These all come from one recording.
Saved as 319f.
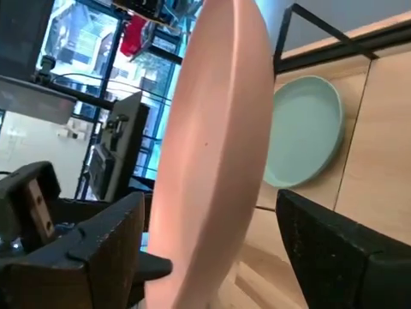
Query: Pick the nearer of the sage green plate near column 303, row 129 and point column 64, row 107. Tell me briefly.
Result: The sage green plate near column 303, row 129.
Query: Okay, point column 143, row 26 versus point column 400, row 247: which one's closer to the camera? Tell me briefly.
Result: Point column 400, row 247 is closer.
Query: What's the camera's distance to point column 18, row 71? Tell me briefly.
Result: Maybe 293.8 cm.
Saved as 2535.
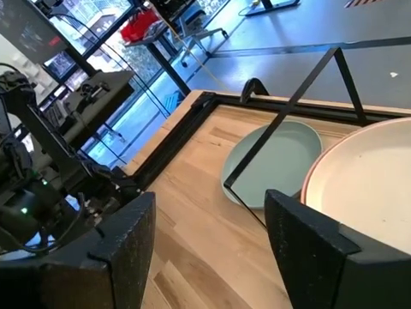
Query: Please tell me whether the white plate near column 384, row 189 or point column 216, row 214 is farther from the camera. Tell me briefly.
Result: That's point column 216, row 214.
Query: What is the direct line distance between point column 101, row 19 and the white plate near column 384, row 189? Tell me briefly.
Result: The distance is about 357.8 cm.
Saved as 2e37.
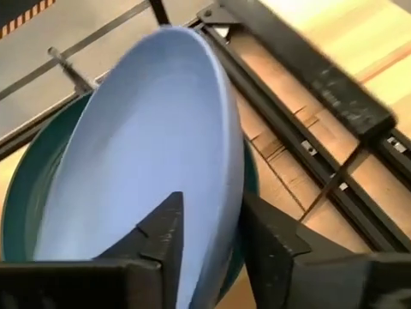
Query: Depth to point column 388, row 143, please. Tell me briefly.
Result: Roughly 24.5 cm from the viewpoint.
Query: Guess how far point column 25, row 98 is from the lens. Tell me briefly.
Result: About 163.6 cm from the camera.
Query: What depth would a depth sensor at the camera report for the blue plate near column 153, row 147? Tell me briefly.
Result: 17.6 cm, roughly.
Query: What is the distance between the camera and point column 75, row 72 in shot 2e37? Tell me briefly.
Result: Looks like 31.0 cm.
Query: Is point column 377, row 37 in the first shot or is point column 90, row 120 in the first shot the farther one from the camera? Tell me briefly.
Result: Point column 90, row 120 in the first shot lies farther out.
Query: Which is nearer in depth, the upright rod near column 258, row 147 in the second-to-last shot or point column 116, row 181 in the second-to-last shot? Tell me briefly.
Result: I'd say the upright rod near column 258, row 147 in the second-to-last shot.
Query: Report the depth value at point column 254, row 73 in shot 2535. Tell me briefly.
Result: The camera is 266.3 cm from point column 254, row 73 in shot 2535.
